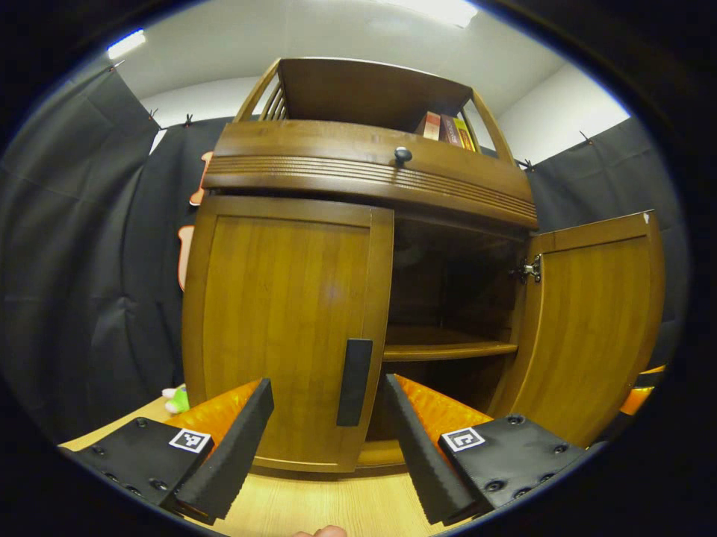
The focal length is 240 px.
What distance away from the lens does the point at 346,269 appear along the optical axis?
12.07 inches

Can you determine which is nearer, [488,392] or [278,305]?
[278,305]

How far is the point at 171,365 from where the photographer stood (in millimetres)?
721

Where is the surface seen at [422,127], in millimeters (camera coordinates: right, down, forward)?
(196, -450, 550)

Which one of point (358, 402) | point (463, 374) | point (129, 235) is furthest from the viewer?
point (129, 235)

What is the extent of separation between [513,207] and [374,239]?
269mm

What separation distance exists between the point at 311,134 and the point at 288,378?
1.306ft

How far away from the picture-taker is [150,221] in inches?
27.64

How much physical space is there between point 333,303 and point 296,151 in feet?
0.814

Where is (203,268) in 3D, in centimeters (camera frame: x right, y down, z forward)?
(-21.3, 0.0, 28.0)

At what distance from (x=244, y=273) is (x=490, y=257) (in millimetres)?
502

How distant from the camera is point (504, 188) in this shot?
1.146 ft

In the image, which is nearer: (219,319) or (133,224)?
(219,319)

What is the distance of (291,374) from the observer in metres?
0.279

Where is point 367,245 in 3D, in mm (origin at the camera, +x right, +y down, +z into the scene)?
(12, -34, 313)

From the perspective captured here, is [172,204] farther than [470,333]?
Yes

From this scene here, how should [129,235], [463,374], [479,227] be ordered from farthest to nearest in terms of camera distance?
[129,235] > [463,374] > [479,227]

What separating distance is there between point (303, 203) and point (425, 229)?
7.98 inches

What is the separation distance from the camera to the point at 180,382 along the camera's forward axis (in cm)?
72.9

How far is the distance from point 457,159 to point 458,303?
426mm

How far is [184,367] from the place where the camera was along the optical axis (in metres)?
0.257

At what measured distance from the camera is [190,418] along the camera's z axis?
7.2 cm

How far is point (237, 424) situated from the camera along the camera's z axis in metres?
0.079
